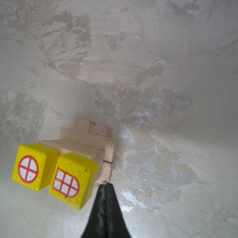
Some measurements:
Report the depth difference of the surface at x=53, y=89 with respect to the surface at x=197, y=74. (Unit: mm) Roughly is fine. 36
At what distance from the camera does the surface at x=186, y=116 appear? (Unit: mm) Roughly is fine. 174
What's the length of the vector from the surface at x=184, y=138 to the surface at x=197, y=74? (Unit: mm) Roughly is fine. 76
The surface at x=210, y=174 from the surface at x=195, y=125, distance? (Unit: mm) Roughly is fine. 53
Estimate the true distance between the surface at x=53, y=89 and the surface at x=186, y=116. (Unit: mm) Roughly is fine. 199
I want to know how far the surface at x=184, y=138 is from the camera. (Unit: mm) Roughly is fine. 172
please estimate depth for the surface at x=210, y=174
(Unit: mm) Roughly is fine. 165
I want to know how far the surface at x=195, y=125 is from the camera. (Unit: mm) Roughly is fine. 172
